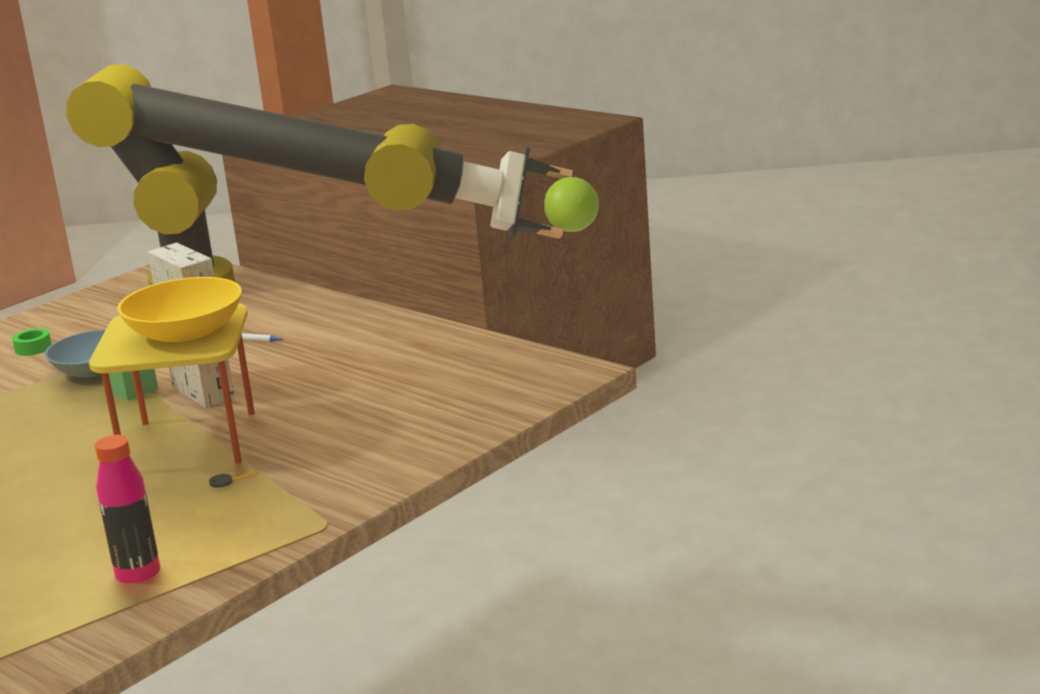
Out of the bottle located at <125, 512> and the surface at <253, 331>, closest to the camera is the bottle located at <125, 512>.
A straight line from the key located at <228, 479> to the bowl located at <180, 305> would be 21 cm long.
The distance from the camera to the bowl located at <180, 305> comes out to 173 cm.
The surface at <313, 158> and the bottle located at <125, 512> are 72 cm apart.
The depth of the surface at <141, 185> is 209 cm.
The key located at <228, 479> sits 164 cm from the camera.
